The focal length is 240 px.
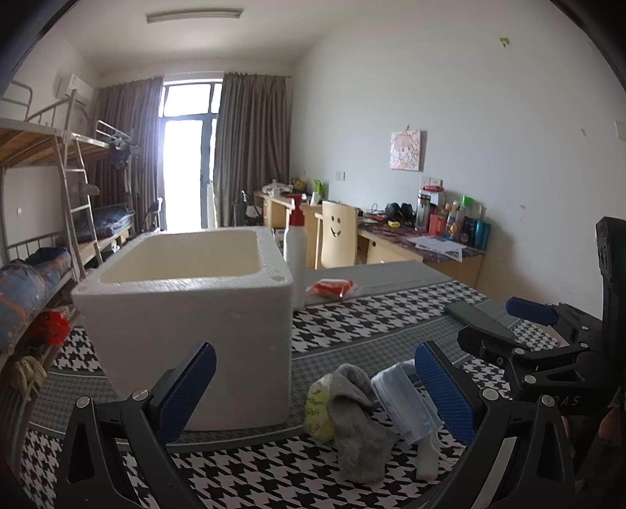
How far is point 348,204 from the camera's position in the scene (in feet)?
7.429

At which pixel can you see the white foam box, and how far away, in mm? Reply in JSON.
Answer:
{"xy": [188, 317], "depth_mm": 139}

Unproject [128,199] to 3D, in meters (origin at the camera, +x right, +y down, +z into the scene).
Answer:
(-2.689, -1.057, 2.588)

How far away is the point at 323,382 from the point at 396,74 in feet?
6.923

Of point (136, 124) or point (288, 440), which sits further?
point (136, 124)

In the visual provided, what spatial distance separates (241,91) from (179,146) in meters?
1.288

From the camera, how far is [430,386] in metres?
0.088

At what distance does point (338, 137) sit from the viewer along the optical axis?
2.256m

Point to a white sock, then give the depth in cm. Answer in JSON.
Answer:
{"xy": [427, 456], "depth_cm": 16.2}

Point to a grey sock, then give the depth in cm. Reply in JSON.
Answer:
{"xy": [358, 427], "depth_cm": 18.2}

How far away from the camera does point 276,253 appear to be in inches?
8.26

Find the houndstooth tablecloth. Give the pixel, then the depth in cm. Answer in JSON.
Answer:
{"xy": [352, 325], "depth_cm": 39.7}

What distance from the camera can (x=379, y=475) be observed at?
0.148m

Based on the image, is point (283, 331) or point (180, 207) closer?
point (283, 331)

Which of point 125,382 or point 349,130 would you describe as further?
point 349,130

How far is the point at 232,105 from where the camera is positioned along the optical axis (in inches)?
114.12

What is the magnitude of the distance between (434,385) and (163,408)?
4.04 inches

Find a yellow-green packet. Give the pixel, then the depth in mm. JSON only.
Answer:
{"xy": [318, 407], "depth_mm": 215}

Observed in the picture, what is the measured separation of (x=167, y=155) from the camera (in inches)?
114.28

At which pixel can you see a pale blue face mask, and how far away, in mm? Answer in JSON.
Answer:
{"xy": [407, 403], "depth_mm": 198}

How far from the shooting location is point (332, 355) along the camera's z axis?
32.3 centimetres

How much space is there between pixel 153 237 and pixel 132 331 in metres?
0.163

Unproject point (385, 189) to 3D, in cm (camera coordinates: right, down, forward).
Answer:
(55.2, -65.4, 176.6)
